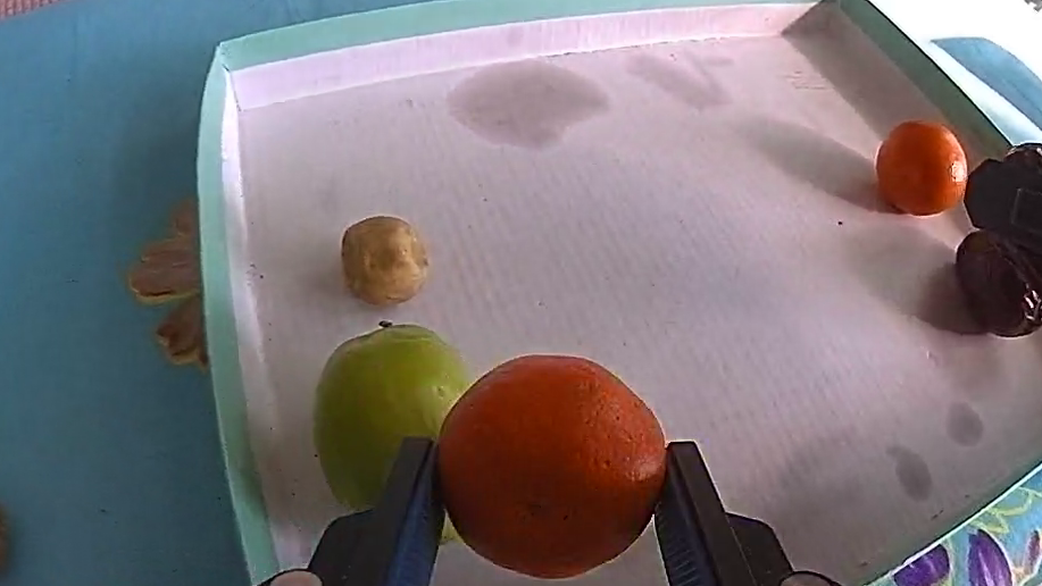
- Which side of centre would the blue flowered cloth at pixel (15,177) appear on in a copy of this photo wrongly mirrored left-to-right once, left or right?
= right
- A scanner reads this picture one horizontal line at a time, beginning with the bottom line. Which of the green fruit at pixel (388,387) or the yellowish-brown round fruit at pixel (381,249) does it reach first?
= the green fruit
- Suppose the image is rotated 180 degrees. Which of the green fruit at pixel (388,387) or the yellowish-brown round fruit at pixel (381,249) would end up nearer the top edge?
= the green fruit
